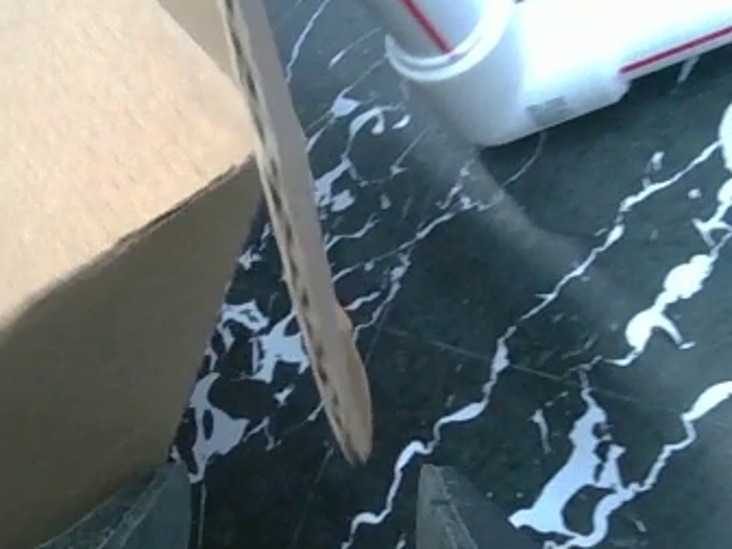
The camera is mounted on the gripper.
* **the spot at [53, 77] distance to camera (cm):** 14.6
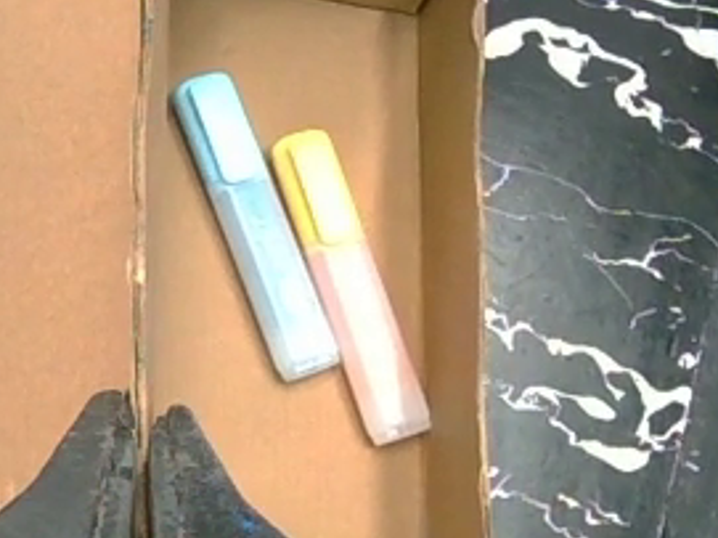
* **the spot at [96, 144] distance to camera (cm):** 15.8
